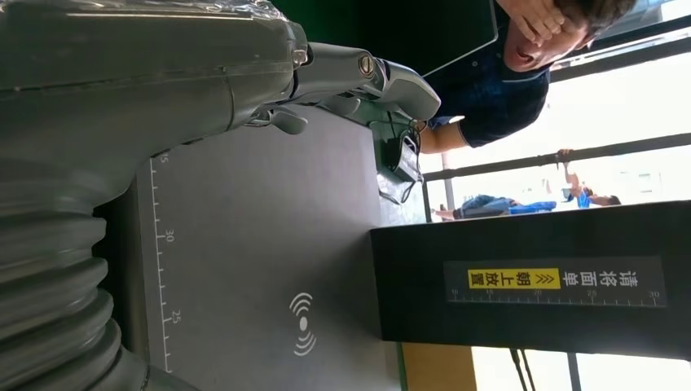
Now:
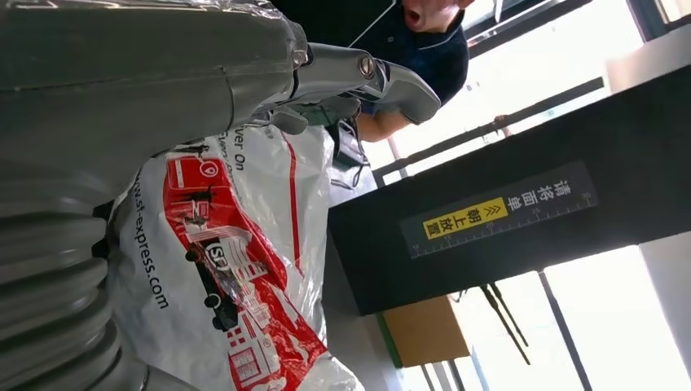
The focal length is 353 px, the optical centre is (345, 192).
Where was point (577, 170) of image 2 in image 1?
[650, 265]
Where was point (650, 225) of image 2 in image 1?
out of view
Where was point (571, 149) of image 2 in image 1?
[650, 241]
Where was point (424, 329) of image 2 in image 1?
[439, 365]
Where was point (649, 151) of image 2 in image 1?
out of view
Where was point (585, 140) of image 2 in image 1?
[669, 236]
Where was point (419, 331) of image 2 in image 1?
[434, 366]
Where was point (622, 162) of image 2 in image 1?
out of view
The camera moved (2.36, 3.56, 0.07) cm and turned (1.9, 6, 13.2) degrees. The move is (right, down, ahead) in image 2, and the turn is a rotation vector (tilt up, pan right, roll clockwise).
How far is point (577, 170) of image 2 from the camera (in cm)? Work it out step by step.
In image 1: (650, 265)
Lens distortion: small
Corrected for the turn = (650, 265) rotated by (-1.9, -6, -13.2) degrees = (601, 209)
Parallax in y = 209 - 170 = 39 px
Pixels from centre = 209 - 192 = 17 px
Depth = (focal length · move down - pixels from centre · move ahead) / parallax = (353 · 3.56 - 17 · 0.07) / 39 = (1256.68 - 1.19) / 39 = 1255.49 / 39 = 32.2 cm
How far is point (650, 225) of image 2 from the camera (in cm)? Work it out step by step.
In image 1: out of view, so can't triangulate
Depth by eye ≈ 30.5 cm
